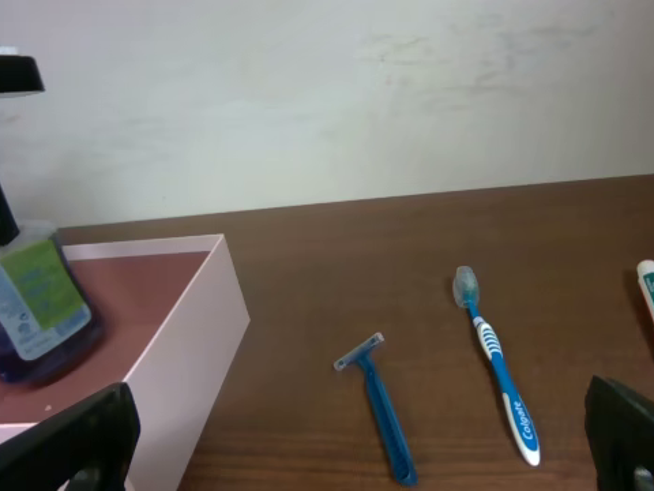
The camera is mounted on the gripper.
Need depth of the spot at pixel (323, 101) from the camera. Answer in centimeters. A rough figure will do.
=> I'd estimate 58 centimeters.
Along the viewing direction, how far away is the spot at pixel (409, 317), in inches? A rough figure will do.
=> I'd estimate 15 inches.
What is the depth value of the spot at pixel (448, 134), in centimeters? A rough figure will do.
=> Somewhere near 58 centimeters.
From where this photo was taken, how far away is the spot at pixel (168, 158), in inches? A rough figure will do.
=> That's 25 inches.
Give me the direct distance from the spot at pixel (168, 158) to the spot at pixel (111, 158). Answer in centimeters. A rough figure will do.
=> They're about 9 centimeters apart.
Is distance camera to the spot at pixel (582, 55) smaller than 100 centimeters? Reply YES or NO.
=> YES
